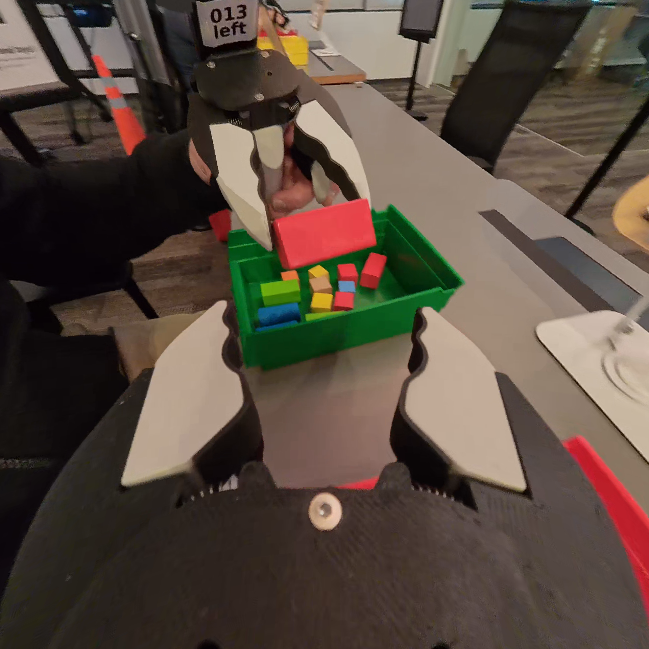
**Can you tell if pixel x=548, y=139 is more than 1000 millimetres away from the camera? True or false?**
true

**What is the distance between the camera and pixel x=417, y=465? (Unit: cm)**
about 6.9 centimetres

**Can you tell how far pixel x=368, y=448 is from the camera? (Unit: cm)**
about 31.8 centimetres

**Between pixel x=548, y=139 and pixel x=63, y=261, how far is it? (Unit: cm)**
about 406.9 centimetres

